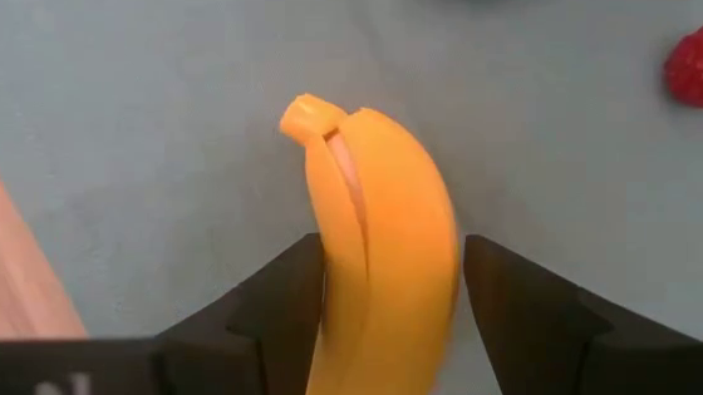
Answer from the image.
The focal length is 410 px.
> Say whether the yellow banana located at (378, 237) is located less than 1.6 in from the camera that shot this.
Nope
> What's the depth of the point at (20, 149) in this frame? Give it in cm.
About 12 cm
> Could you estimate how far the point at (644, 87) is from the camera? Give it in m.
About 0.12 m
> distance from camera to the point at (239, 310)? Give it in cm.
About 7 cm
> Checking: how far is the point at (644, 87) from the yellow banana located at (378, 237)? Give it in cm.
About 9 cm
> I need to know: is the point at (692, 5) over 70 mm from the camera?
Yep
